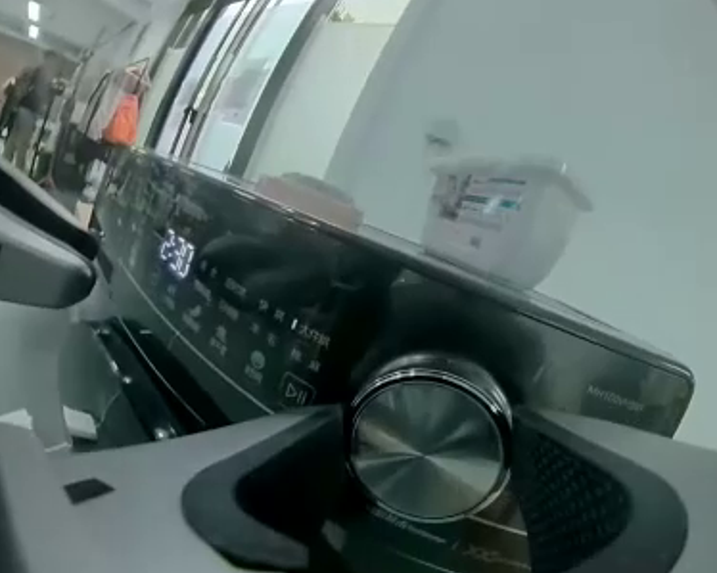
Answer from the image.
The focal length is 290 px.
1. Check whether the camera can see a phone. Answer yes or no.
no
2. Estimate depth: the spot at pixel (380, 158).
approximately 99.1 cm
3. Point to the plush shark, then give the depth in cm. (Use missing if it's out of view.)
missing
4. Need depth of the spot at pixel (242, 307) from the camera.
approximately 14.7 cm
